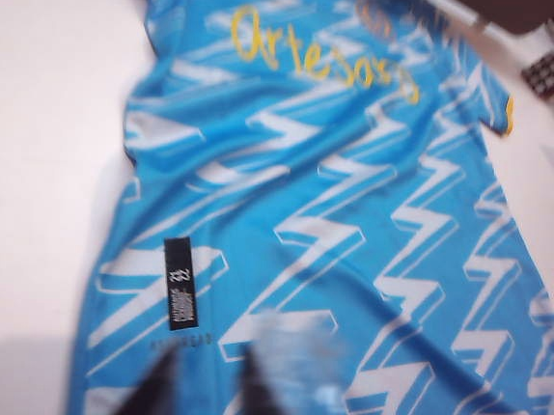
Which direction, left or right, aligns the end effector with the soccer jersey @ (x=315, y=185)? Tell me briefly.
Horizontally, the soccer jersey @ (x=315, y=185) is offset from the gripper to the right.
Looking at this photo, what's the depth of the soccer jersey @ (x=315, y=185)? Tell me briefly.
The estimated depth of the soccer jersey @ (x=315, y=185) from the camera is 36 cm.
